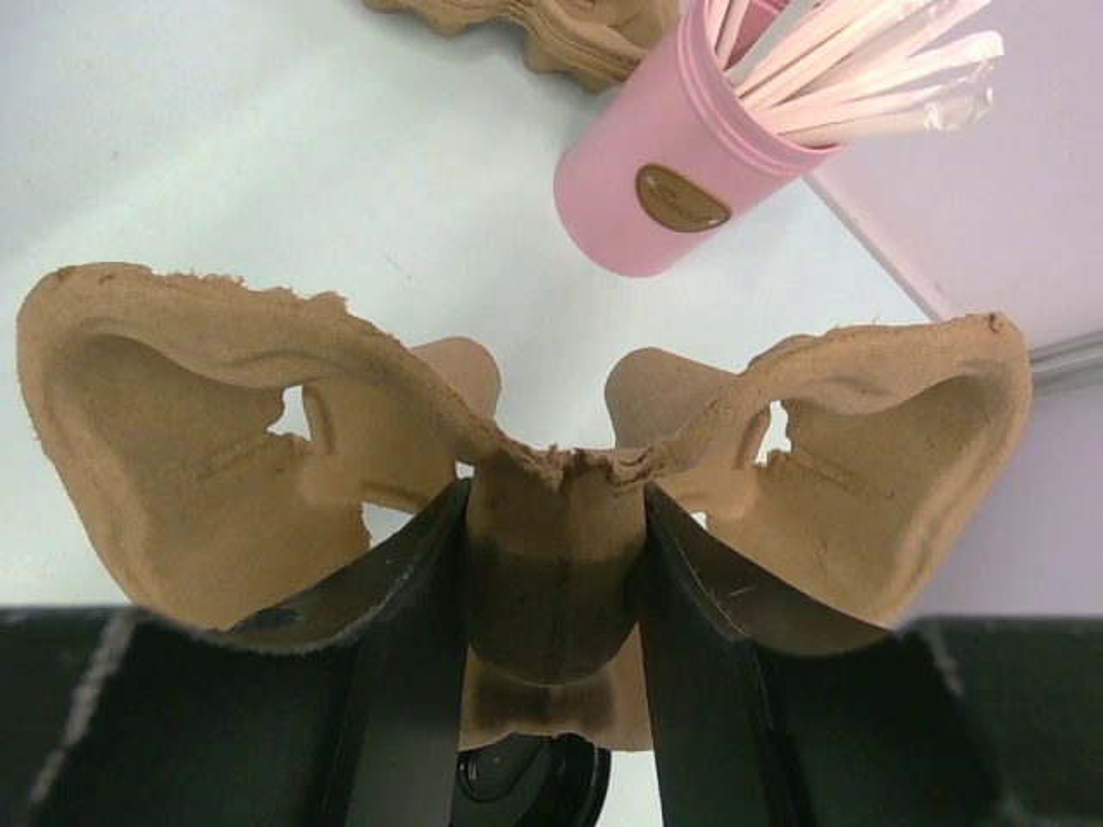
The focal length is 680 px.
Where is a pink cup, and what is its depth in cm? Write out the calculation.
Location: (664, 181)
Opposite edges: (621, 94), (726, 223)
Size in the image = sqrt((726 - 621)**2 + (223 - 94)**2) = 166 px
Real size ~ 9.2 cm
Distance = focal length * real size / size in the image = 680 * 9.2 / 166 = 37.7 cm
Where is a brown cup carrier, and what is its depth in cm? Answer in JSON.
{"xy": [209, 433], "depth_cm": 14.3}
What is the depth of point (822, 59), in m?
0.35
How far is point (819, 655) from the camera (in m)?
0.04
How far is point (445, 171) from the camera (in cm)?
40.6
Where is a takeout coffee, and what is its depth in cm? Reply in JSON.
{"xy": [521, 791], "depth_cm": 28.3}
